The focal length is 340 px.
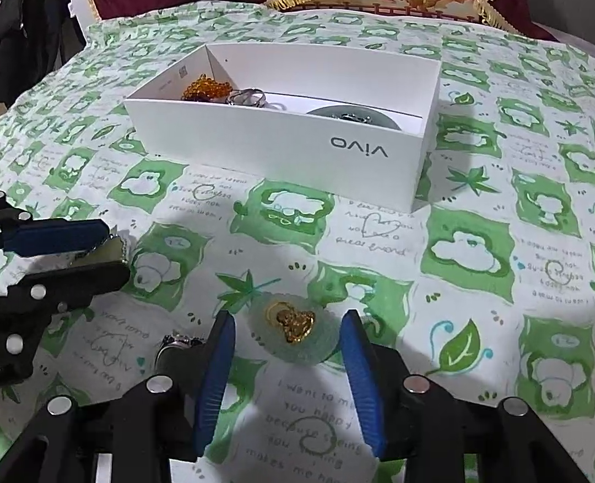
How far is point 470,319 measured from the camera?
0.12 metres

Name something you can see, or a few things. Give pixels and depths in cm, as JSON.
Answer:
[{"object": "green-and-white patterned cloth", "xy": [455, 262], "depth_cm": 13.8}, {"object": "white open box", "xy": [290, 152], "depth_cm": 16.4}]

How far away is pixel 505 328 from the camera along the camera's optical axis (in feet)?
0.38

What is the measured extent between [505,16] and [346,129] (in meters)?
0.42

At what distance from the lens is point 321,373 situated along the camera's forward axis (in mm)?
117

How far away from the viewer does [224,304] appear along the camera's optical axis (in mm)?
139

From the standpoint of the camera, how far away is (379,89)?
0.21m

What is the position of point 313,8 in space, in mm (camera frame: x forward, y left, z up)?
(426, -27, 354)

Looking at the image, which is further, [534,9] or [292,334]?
[534,9]

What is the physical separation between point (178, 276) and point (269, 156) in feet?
0.25

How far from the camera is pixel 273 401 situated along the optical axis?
0.11m

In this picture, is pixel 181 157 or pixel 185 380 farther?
pixel 181 157

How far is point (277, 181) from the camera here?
18.4cm

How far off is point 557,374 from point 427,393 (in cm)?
7.8

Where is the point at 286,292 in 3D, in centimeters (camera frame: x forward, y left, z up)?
(14.0, 0.4, -2.1)

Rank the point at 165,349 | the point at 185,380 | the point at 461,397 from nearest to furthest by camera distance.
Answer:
the point at 185,380
the point at 461,397
the point at 165,349

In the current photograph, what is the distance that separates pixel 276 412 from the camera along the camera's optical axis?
0.11 metres

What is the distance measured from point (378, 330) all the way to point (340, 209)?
6.6 centimetres
